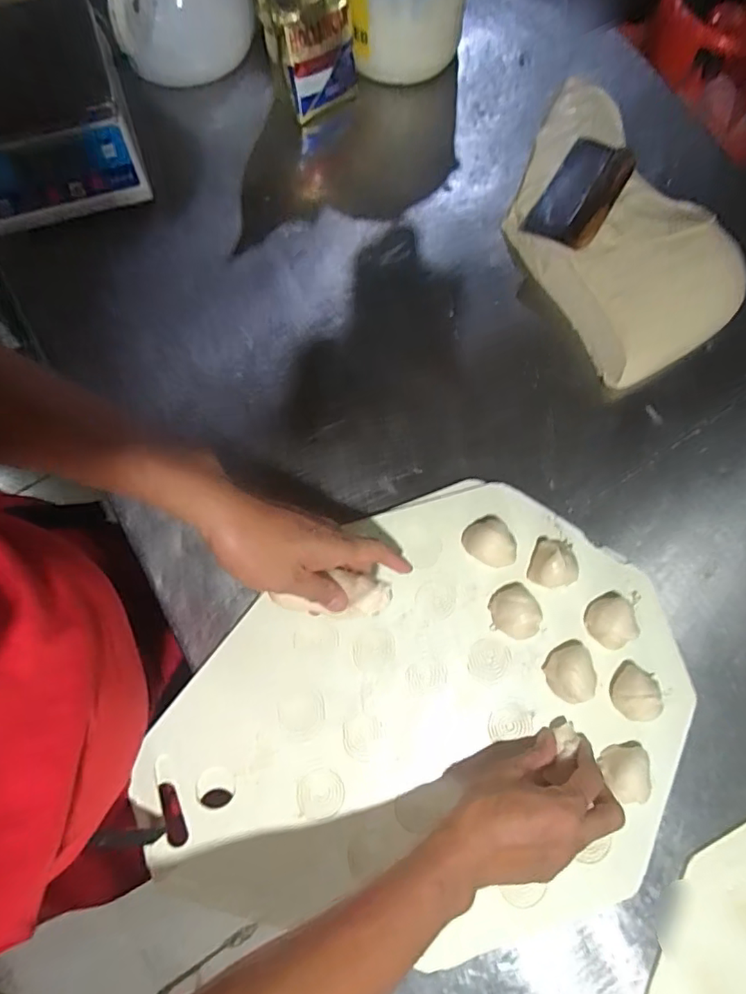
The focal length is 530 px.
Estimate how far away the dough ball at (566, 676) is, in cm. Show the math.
Endpoints: (571, 640), (571, 704)
Actual size ≈ 6.1 cm
Apparent size = 704 − 640 = 64 px
Depth = focal length × actual size ÷ apparent size = 530 × 6.1 ÷ 64 = 50.5 cm
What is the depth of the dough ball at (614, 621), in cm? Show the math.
Endpoints: (597, 598), (624, 647)
Actual size ≈ 5.3 cm
Apparent size = √((624 − 597)² + (647 − 598)²) = 56 px
Depth = focal length × actual size ÷ apparent size = 530 × 5.3 ÷ 56 = 50.2 cm
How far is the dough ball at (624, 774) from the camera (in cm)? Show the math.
Endpoints: (624, 743), (624, 805)
Actual size ≈ 5.5 cm
Apparent size = 805 − 743 = 62 px
Depth = focal length × actual size ÷ apparent size = 530 × 5.5 ÷ 62 = 47.0 cm
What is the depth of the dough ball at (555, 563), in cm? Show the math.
Endpoints: (527, 570), (578, 570)
Actual size ≈ 5.0 cm
Apparent size = 578 − 527 = 51 px
Depth = focal length × actual size ÷ apparent size = 530 × 5.0 ÷ 51 = 52.0 cm
